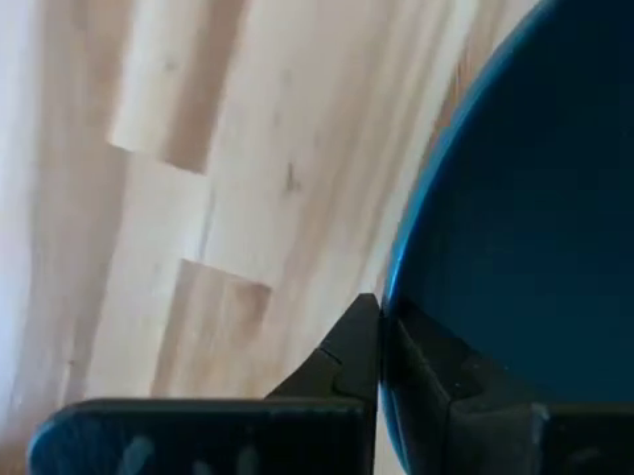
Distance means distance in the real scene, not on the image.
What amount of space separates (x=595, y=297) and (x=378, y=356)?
0.10m

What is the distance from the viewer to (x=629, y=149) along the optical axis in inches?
4.64

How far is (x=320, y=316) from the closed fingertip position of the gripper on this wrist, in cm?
9.4

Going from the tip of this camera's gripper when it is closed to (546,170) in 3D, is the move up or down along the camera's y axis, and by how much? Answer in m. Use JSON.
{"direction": "up", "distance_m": 0.039}

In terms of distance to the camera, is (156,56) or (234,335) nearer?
(156,56)

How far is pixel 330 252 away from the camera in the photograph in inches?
7.60

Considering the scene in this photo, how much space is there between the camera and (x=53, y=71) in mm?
191

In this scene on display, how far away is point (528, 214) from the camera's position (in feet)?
0.39

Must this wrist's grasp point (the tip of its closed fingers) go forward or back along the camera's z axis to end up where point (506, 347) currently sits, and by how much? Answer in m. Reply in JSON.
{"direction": "forward", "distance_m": 0.020}

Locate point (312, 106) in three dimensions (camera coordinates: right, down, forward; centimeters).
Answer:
(-0.2, -5.5, 18.1)

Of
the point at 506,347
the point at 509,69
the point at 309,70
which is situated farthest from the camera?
the point at 309,70

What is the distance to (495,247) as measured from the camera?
4.68 inches

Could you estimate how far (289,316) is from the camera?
202 mm

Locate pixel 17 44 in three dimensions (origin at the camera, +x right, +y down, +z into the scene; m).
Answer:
(-0.127, -0.082, 0.190)

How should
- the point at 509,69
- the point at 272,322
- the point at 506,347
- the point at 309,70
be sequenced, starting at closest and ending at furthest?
1. the point at 509,69
2. the point at 506,347
3. the point at 309,70
4. the point at 272,322

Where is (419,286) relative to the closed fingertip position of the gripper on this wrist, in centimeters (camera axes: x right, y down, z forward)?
(0.9, -0.7, 0.1)

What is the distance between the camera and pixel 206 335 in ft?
0.68

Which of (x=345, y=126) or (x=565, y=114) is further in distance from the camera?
(x=345, y=126)

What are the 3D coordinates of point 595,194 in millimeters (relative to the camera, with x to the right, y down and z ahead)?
(83, -13, 122)

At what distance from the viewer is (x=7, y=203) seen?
20.6 centimetres

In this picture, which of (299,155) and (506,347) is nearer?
(506,347)

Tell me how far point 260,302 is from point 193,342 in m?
0.04

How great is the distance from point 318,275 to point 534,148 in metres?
0.11

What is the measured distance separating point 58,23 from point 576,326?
234mm

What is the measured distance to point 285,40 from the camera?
0.18 metres

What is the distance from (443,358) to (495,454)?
0.082 ft
